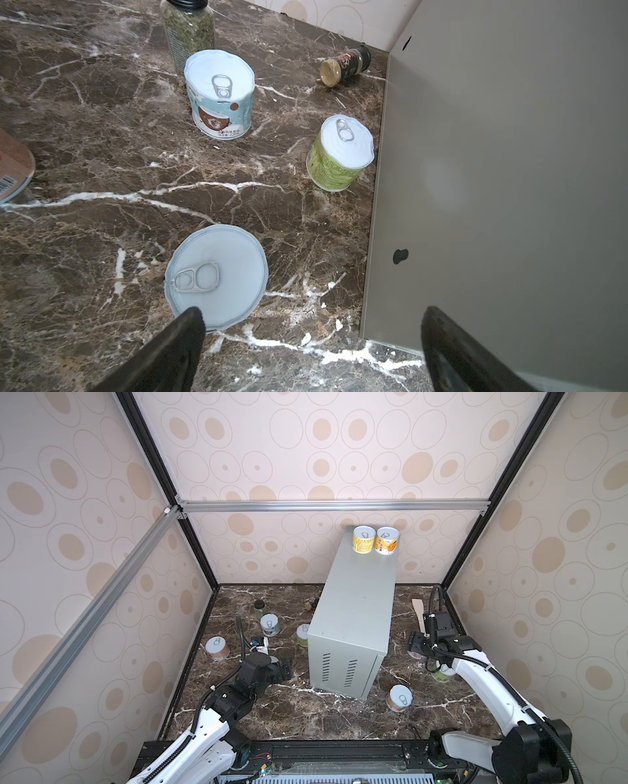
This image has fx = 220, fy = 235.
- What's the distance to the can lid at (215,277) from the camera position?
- 17.3 cm
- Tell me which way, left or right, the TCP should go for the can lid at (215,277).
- Left
